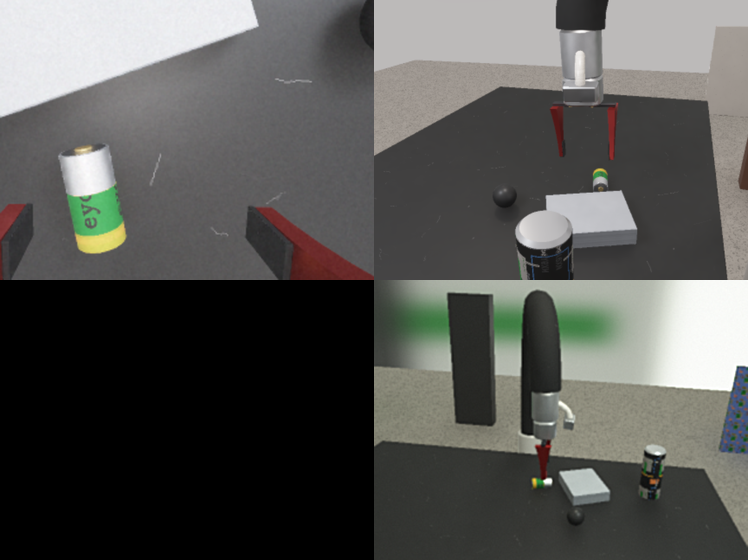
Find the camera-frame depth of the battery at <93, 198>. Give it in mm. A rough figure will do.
Seen from the camera, the battery at <93, 198> lies at a depth of 159 millimetres.
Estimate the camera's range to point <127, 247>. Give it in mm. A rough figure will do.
Along the camera's viewing axis, point <127, 247> is 194 millimetres out.
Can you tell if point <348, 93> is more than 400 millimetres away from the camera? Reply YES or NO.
NO
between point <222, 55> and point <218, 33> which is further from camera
Looking at point <222, 55> and point <218, 33>, the one further back is point <222, 55>.
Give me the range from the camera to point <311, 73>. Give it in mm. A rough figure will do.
The depth of point <311, 73> is 193 millimetres.
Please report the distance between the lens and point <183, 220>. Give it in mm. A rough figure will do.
In camera coordinates, point <183, 220> has a depth of 196 millimetres.
